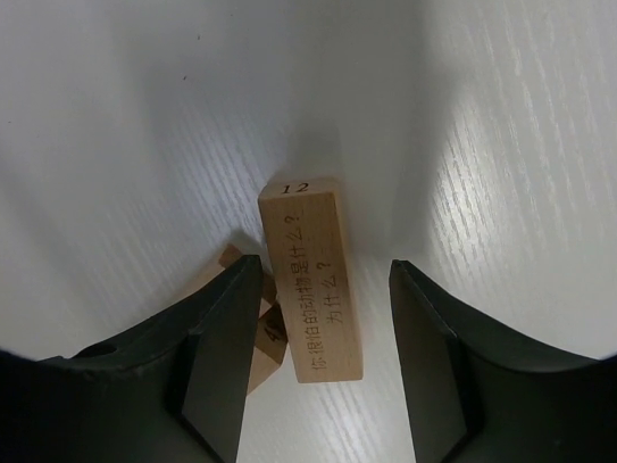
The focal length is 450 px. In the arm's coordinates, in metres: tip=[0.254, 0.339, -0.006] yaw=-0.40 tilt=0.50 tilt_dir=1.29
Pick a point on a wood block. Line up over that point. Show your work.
Wood block: at (300, 211)
Going straight down, the gripper lands at: (321, 270)
Error right in the image ≈ -0.005 m
Error up in the image ≈ 0.022 m
Image right, in the arm's axes = (cos(yaw), sin(yaw)) = (cos(-0.40), sin(-0.40)) = (0.921, -0.389)
Image up, in the arm's axes = (-sin(yaw), cos(yaw)) = (0.389, 0.921)
Move = error right × image right + error up × image up = -0.005 × (0.921, -0.389) + 0.022 × (0.389, 0.921) = (0.004, 0.022) m
Goal = tip + move = (0.254, 0.339) + (0.004, 0.022) = (0.258, 0.361) m
Distance to move = √(0.004² + 0.022²) = 0.022 m
Lined up to begin with (within 0.02 m)? 0.022 ≥ 0.02, so no
